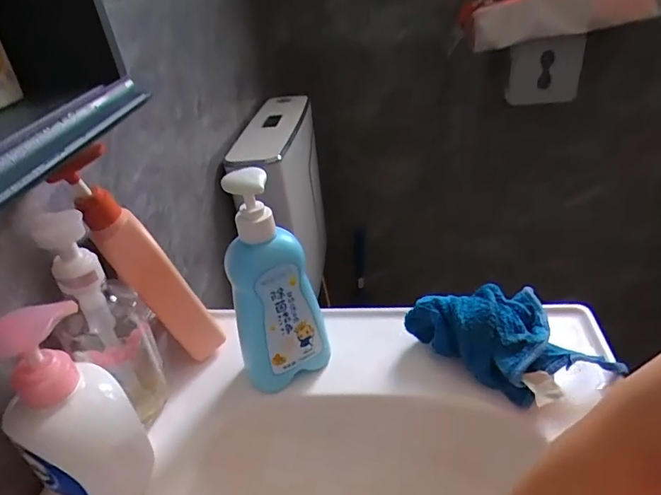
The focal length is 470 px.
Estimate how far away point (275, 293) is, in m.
0.393
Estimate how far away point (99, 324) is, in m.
0.366
